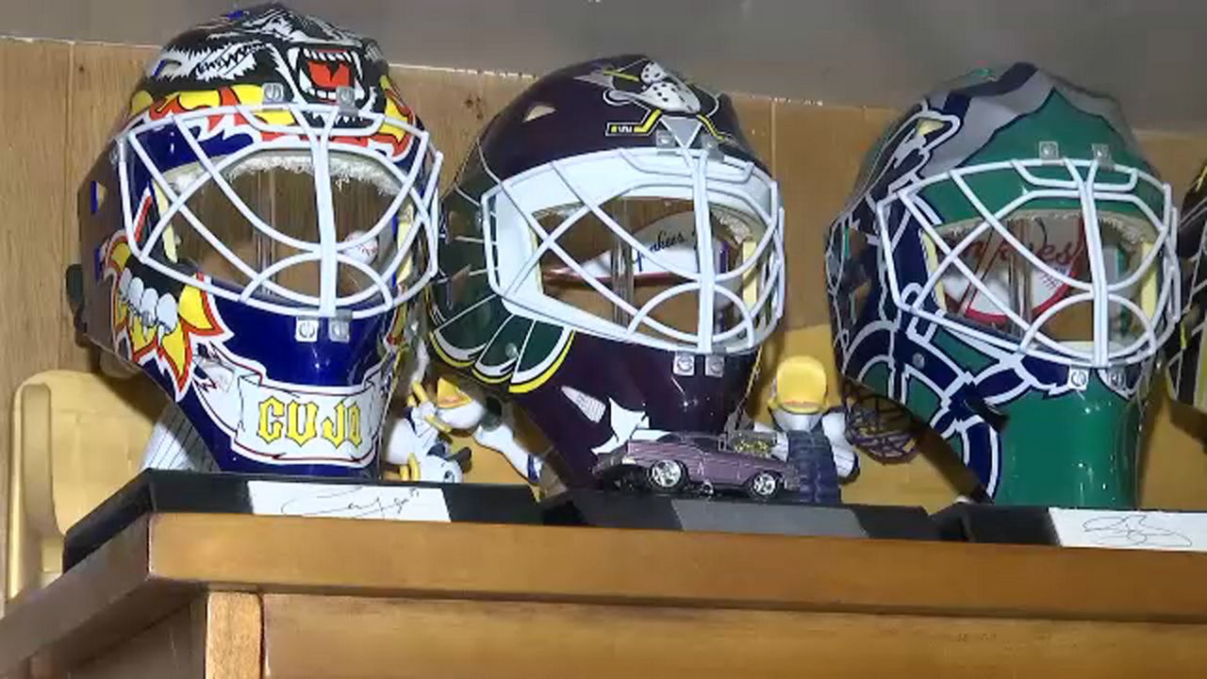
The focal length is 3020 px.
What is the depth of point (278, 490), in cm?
101.6
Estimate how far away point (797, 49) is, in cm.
137.7
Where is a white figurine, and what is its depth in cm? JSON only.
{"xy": [811, 412], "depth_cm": 132.5}
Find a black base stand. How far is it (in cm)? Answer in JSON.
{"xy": [320, 503], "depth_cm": 101.6}
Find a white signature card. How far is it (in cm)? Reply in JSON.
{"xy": [347, 501], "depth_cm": 102.0}
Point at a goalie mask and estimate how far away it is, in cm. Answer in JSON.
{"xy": [1011, 282], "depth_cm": 130.2}
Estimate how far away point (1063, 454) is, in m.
1.242
